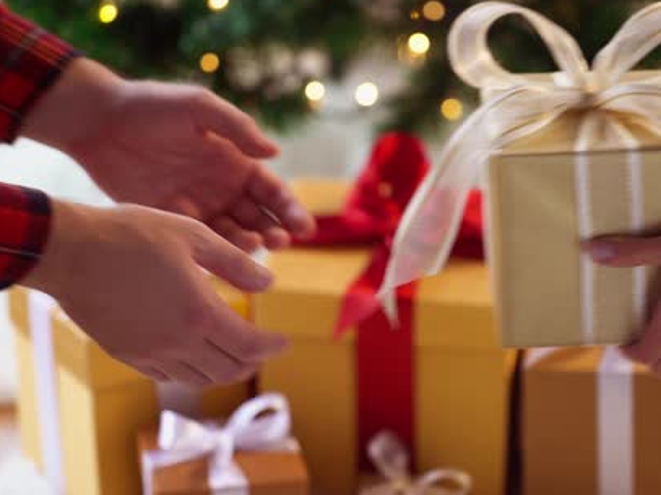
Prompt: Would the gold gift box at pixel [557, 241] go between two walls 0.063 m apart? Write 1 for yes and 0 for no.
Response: 0

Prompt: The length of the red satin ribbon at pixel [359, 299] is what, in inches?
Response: Approximately 10.2 in.

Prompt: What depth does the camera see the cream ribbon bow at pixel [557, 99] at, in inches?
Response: Approximately 39.2 in.

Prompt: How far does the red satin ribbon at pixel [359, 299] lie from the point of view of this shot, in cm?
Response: Approximately 122.0 cm.

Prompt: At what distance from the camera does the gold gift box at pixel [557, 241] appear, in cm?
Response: Approximately 97.7 cm.

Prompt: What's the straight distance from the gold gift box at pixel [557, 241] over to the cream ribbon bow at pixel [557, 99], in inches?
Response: Approximately 3.5 in.

